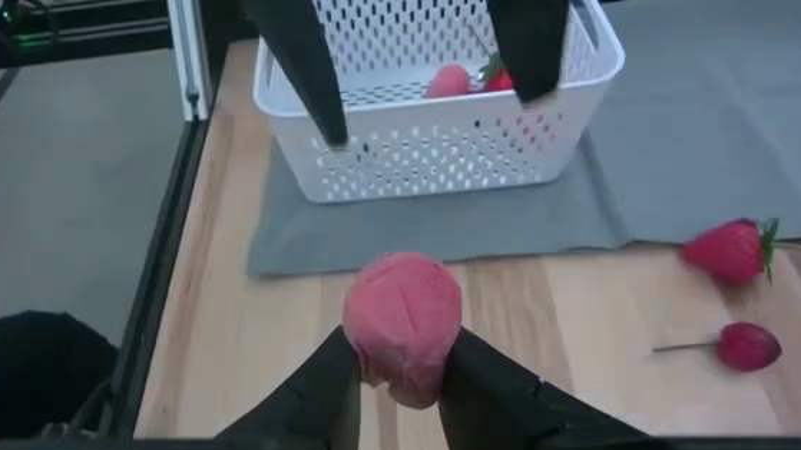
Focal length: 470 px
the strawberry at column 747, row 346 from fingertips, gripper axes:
right: 17.7 centimetres / down: 5.9 centimetres / forward: 9.5 centimetres
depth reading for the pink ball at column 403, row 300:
9.0 centimetres
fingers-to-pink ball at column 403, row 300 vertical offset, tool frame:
up: 1.7 centimetres
